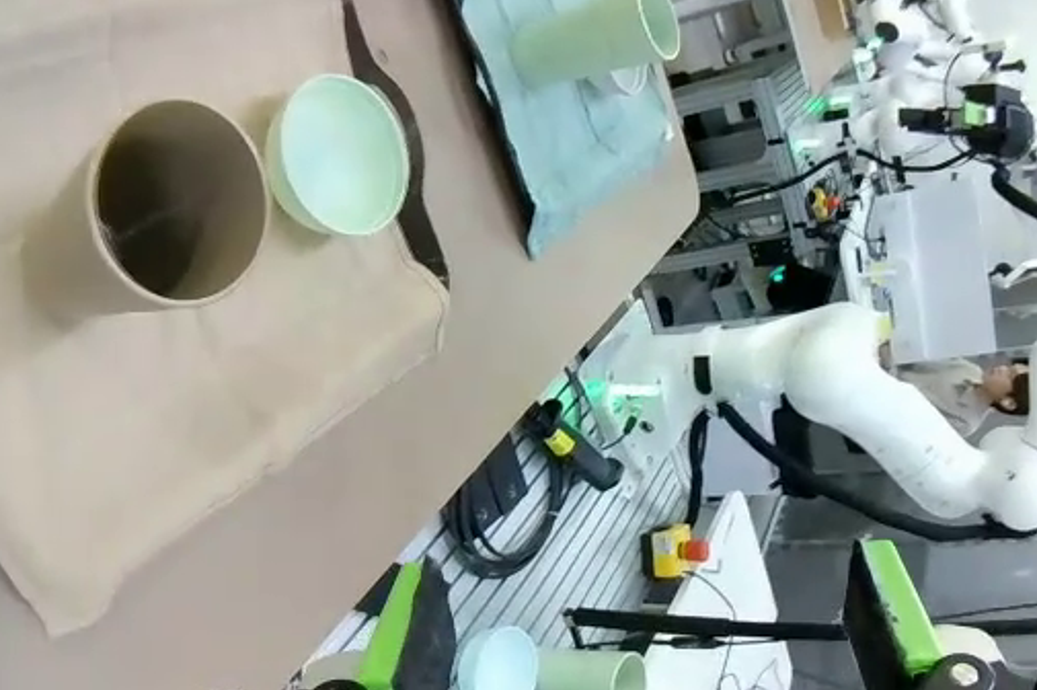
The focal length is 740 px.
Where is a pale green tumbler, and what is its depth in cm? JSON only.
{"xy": [594, 31], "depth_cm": 67.9}
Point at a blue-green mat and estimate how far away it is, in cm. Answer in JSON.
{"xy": [547, 85], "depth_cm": 76.5}
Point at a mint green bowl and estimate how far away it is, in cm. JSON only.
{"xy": [341, 155], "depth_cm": 49.2}
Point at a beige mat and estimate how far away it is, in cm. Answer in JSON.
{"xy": [148, 434], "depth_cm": 37.3}
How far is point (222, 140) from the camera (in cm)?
28.1
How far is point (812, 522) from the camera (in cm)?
408.4
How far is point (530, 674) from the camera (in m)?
0.810
